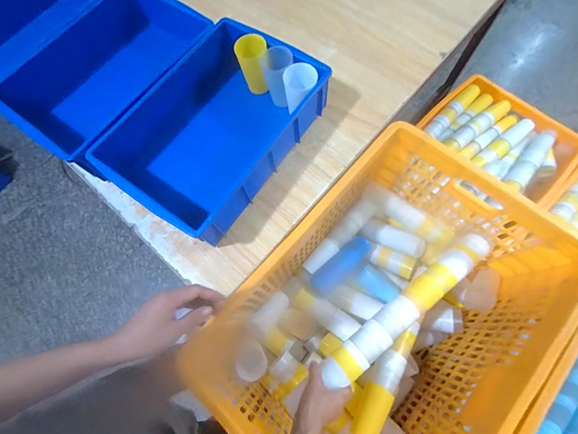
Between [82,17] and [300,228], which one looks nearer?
[300,228]

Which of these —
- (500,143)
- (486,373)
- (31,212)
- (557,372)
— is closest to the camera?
(557,372)

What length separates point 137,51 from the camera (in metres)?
0.715

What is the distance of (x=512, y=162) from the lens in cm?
106.4

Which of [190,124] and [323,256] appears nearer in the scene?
[190,124]

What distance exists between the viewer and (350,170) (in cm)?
59.9

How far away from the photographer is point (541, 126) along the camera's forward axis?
1095 millimetres

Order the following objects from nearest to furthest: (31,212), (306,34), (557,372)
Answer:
(557,372) → (306,34) → (31,212)

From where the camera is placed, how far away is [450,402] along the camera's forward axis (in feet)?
1.914

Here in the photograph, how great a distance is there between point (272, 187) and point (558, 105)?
1.842 m

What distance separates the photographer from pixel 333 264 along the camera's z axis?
2.666 ft

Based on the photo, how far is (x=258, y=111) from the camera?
697mm

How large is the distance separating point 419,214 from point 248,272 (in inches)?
19.38

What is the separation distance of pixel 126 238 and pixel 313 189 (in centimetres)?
114.4

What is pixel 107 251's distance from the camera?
4.529 ft

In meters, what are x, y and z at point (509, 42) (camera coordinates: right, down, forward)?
(1.285, -1.018, 1.717)

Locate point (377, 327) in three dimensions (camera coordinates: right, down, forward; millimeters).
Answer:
(180, 224, 597)

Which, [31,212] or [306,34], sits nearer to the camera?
[306,34]

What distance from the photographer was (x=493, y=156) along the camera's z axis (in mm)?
1061

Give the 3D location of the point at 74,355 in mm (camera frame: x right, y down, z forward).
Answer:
(-247, 159, 339)

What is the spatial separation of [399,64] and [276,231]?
51.3 centimetres

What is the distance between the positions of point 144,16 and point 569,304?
1037 millimetres

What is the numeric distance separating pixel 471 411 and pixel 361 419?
20.3 centimetres
